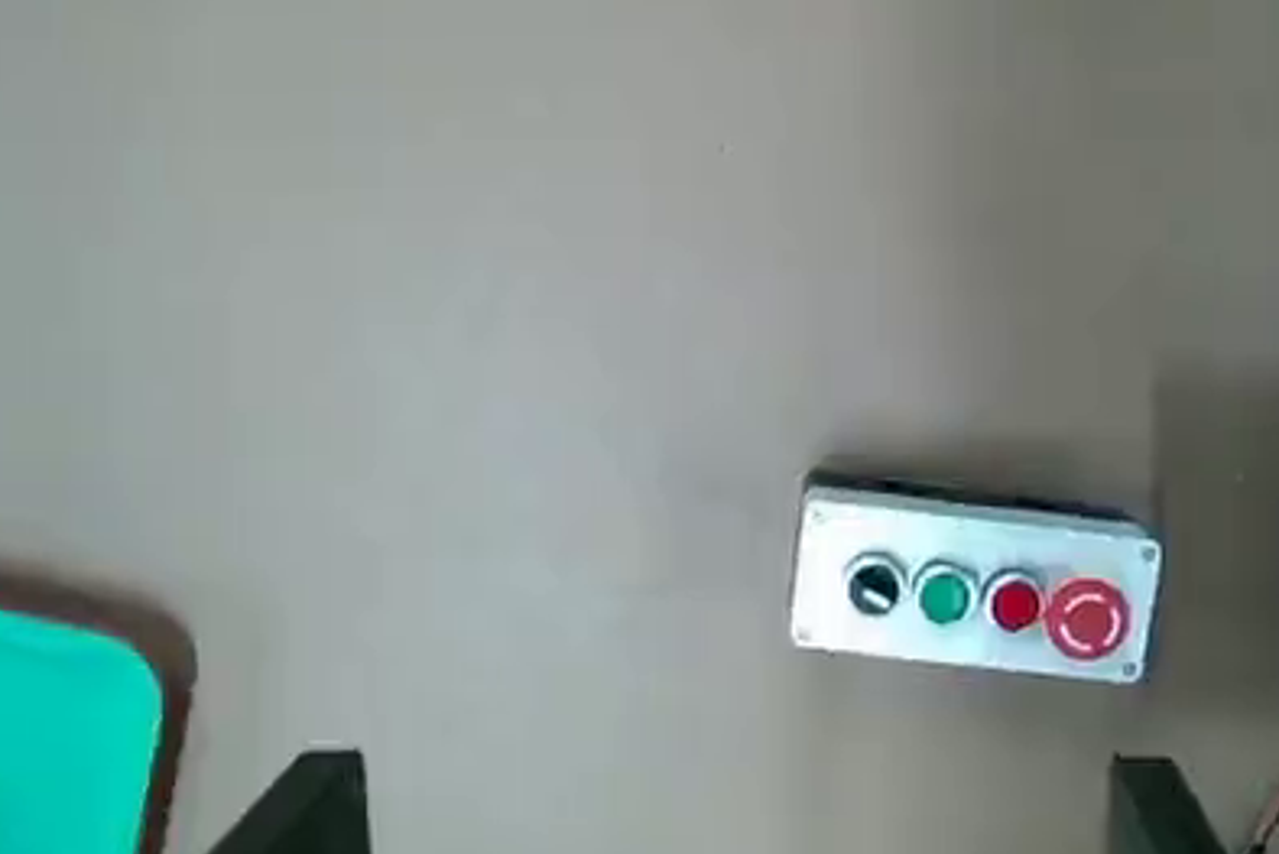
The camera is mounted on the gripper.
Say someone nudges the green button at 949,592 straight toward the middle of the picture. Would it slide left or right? left
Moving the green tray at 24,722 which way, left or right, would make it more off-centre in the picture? left
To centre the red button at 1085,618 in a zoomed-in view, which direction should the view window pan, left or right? right
